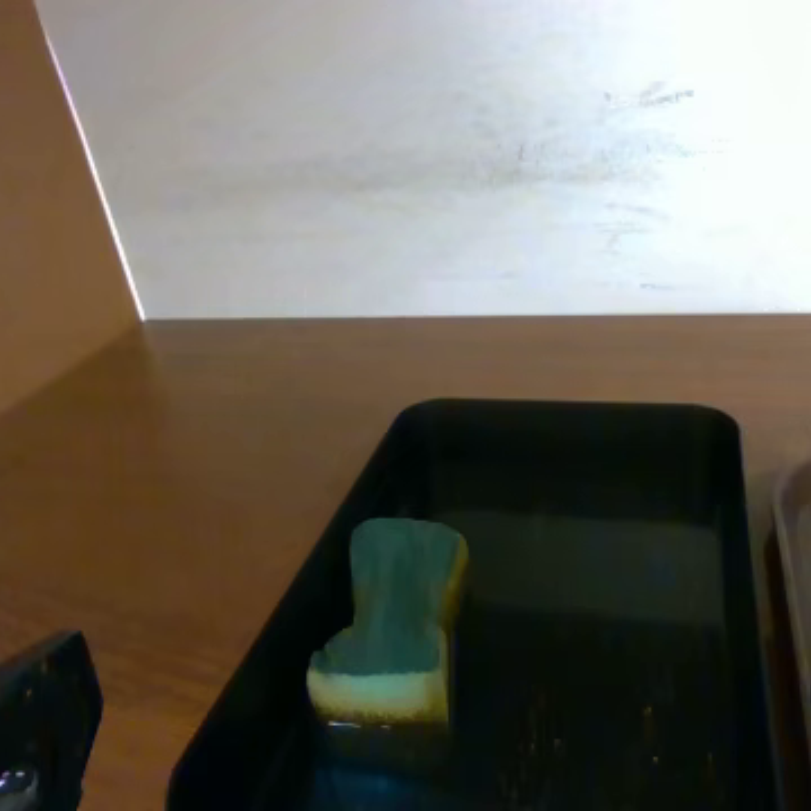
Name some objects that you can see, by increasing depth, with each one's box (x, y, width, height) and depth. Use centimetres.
1. green sponge: [306, 518, 163, 205]; 28.0 cm
2. black plastic tray: [169, 401, 608, 410]; 31.2 cm

